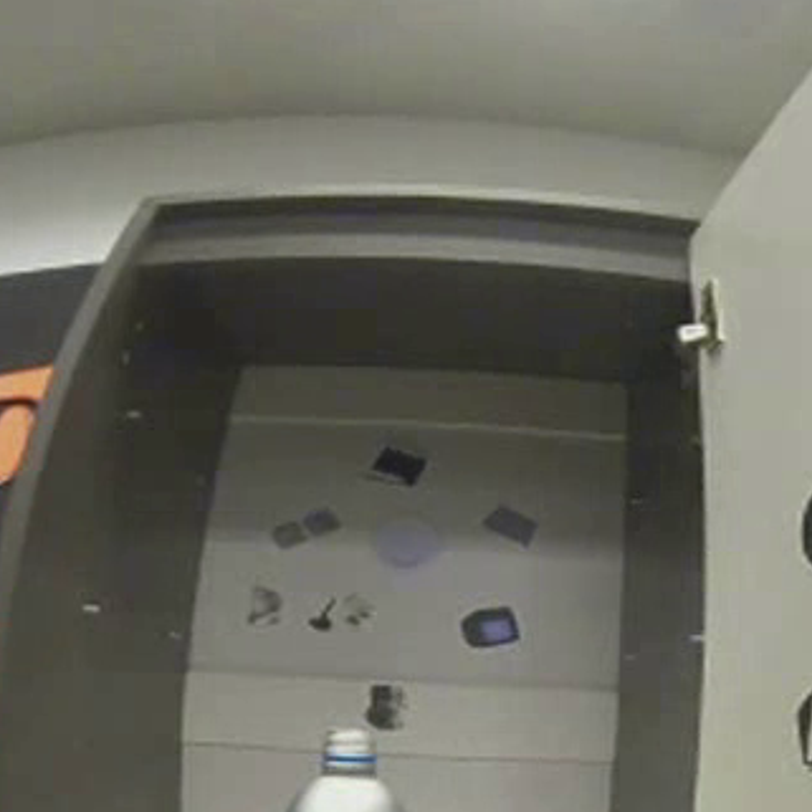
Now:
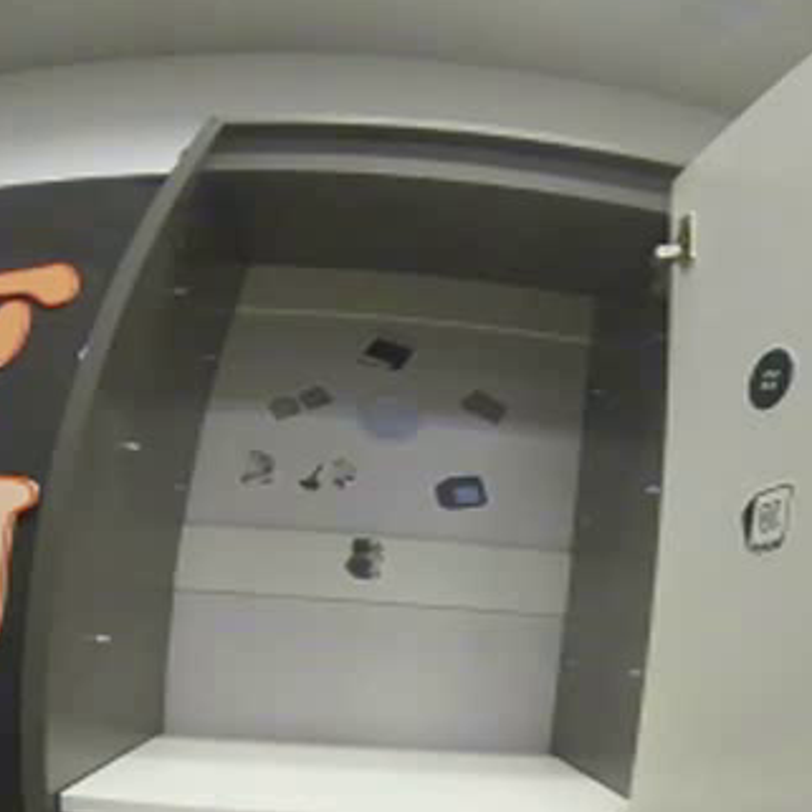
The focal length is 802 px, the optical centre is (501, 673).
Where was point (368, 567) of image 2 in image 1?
[390, 717]
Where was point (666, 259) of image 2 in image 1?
[692, 343]
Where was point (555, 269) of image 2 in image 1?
[574, 355]
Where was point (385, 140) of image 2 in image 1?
[358, 222]
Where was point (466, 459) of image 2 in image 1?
[494, 587]
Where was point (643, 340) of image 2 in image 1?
[682, 441]
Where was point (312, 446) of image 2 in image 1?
[321, 579]
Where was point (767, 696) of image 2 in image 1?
out of view
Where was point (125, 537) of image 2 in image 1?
[106, 685]
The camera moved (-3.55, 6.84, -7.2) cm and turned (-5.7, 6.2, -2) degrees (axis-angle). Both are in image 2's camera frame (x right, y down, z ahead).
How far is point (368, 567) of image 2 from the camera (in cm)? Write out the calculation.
In image 1: (390, 717)
Lens distortion: too large to triangulate
Estimated depth ≈ 64.3 cm
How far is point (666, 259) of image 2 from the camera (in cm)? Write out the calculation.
In image 1: (692, 343)
Lens distortion: too large to triangulate
Estimated depth ≈ 43.6 cm
